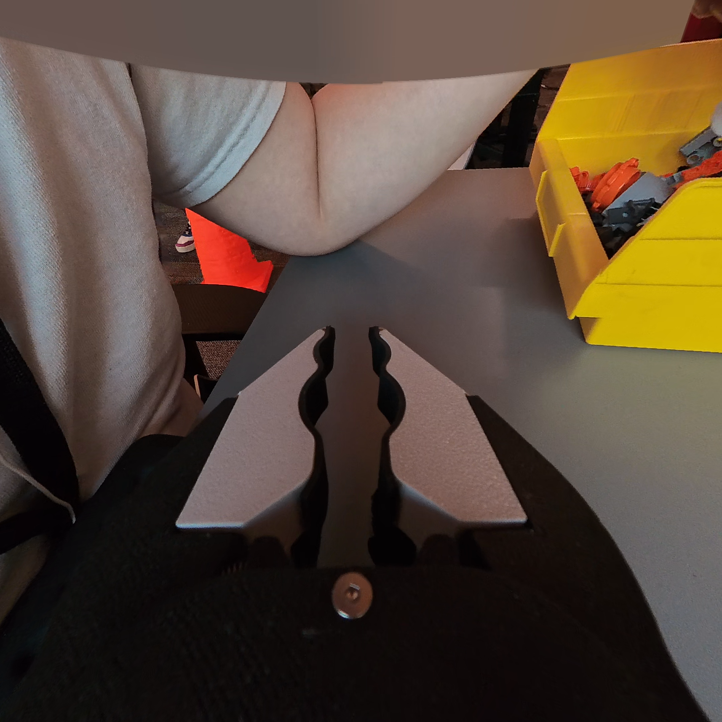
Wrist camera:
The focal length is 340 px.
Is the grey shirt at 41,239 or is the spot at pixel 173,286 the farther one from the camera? the spot at pixel 173,286
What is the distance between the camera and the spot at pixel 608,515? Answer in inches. 5.8 inches
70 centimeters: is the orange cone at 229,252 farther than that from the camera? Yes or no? yes
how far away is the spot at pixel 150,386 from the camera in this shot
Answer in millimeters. 203 millimeters
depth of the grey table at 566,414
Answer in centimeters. 18.1 centimeters
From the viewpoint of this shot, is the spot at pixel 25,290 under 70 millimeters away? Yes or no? no
